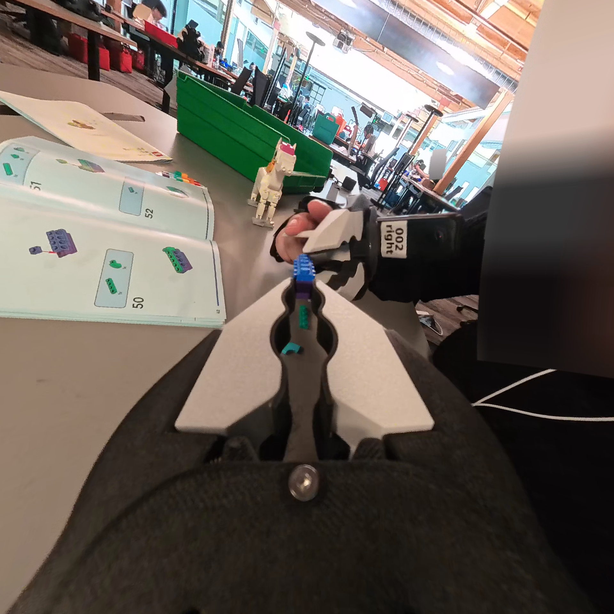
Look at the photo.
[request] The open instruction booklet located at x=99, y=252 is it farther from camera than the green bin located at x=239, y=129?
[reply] no
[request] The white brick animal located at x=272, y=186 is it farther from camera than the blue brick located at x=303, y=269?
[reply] yes
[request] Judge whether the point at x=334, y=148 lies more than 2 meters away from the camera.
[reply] yes
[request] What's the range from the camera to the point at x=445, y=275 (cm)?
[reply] 36.2 centimeters
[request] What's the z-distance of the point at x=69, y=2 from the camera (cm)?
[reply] 210.2 centimeters
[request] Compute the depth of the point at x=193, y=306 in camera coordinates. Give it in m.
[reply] 0.203 meters
